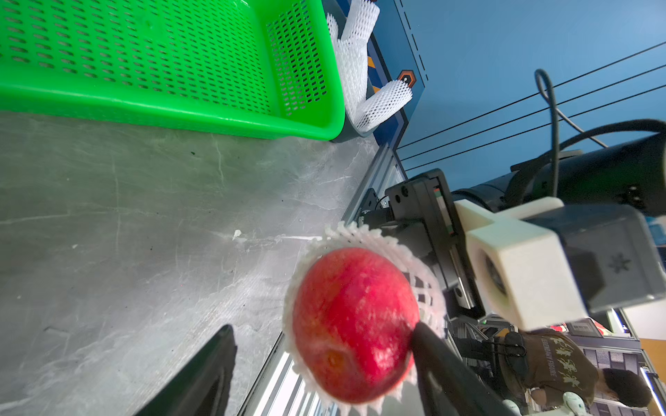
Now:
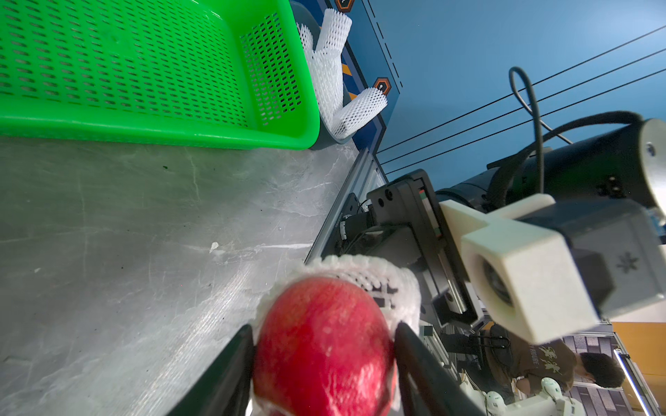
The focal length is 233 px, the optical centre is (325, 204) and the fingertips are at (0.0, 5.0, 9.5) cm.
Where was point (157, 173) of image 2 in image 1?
[185, 159]
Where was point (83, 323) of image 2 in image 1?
[115, 300]
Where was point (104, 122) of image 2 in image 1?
[138, 101]
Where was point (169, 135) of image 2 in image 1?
[198, 118]
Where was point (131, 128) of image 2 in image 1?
[163, 109]
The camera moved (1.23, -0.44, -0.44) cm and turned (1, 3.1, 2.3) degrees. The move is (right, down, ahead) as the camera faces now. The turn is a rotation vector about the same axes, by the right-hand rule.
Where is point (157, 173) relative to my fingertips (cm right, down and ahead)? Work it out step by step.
In image 1: (185, 159)
Lens distortion: small
Corrected for the turn = (185, 159) rotated by (-1, -3.1, -2.3) degrees = (166, 168)
Parallax in x = 166 − 157 = 9 px, too small to triangulate
Estimated depth ≈ 23.5 cm
Right of the camera ≈ -17.0 cm
Down from the camera ≈ -2.9 cm
From the fingertips = (right, down, depth) − fingertips = (-17.0, -2.9, 23.5) − (0.0, 5.0, 9.5) = (-17.0, -7.9, 14.0) cm
Would the fingertips close on that exact spot? no
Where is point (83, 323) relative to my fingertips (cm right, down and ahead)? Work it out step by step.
In image 1: (115, 300)
Lens distortion: small
Corrected for the turn = (115, 300) rotated by (-1, -3.1, -2.3) degrees = (94, 319)
Parallax in x = 94 − 83 = 11 px
Pixels from centre = 94 − 325 = -231 px
Depth = (focal length × move right − pixels from centre × move ahead) ÷ parallax = (233 × 1.23 − (-231) × (-0.44)) ÷ 11 = (286.59 − 101.64) ÷ 11 = 184.95 ÷ 11 = 16.8 cm
Right of the camera ≈ -17.5 cm
Down from the camera ≈ 8.1 cm
From the fingertips = (right, down, depth) − fingertips = (-17.5, 8.1, 16.8) − (0.0, 5.0, 9.5) = (-17.5, 3.1, 7.3) cm
Would the fingertips close on that exact spot? no
